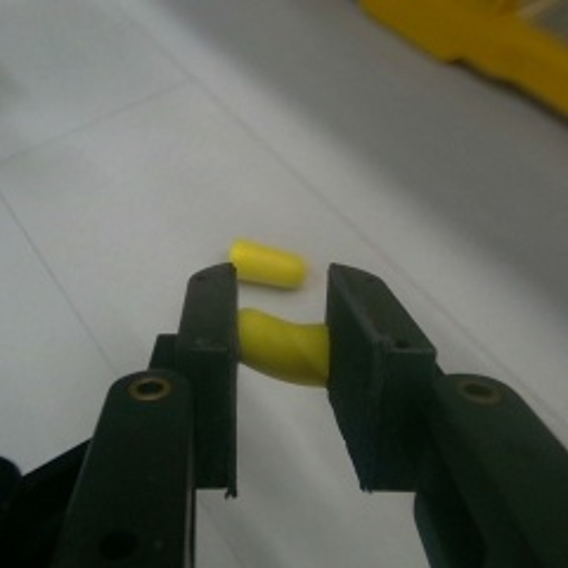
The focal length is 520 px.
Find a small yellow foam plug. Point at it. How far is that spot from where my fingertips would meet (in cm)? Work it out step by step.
Where the fingertips would meet: pixel (276, 313), depth ≈ 11.2 cm
Small yellow foam plug: pixel (268, 266), depth ≈ 15.7 cm
Ahead = object depth - fingertip depth = 15.7 - 11.2 = 4.5 cm
Right of the fingertips ≈ 0.1 cm
Down from the fingertips ≈ -1.2 cm
Distance = sqrt(ahead^2 + right^2 + down^2) = sqrt(4.5^2 + 0.1^2 + (-1.2)^2) = 4.7 cm
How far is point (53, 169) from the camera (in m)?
0.191
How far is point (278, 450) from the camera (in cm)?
13.8
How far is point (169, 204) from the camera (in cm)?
18.3
